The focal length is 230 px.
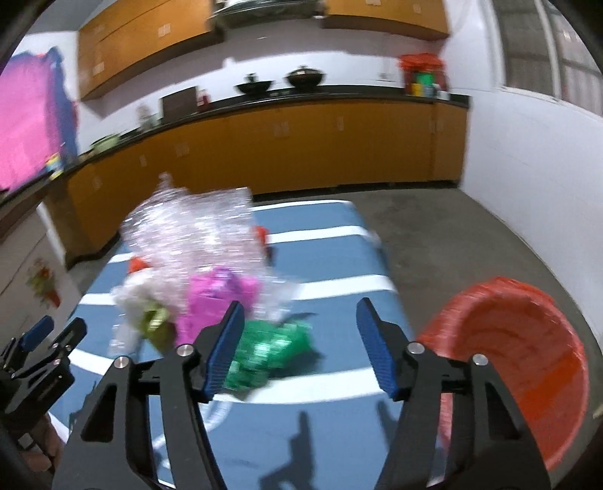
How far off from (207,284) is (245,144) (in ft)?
5.005

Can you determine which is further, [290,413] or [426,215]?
[426,215]

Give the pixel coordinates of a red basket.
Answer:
[528, 358]

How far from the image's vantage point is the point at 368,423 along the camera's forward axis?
0.146 m

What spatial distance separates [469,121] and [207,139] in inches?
82.00

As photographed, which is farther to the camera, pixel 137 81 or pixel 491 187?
pixel 137 81

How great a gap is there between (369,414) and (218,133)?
5.623 feet

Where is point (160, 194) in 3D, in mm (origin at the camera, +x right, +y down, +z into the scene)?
(-215, -78, 302)

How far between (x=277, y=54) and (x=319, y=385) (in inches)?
88.20

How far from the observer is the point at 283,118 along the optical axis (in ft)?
4.627

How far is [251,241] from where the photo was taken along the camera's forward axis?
29.3 centimetres

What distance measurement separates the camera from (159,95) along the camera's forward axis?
62.82 inches

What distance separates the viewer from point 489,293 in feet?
0.761

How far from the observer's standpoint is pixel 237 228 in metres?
0.288

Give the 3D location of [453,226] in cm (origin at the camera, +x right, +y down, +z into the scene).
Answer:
(97.8, -12.0, 125.7)

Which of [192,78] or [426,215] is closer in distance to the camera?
[426,215]

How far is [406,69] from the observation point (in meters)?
1.481

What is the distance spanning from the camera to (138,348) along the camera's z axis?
8.60 inches
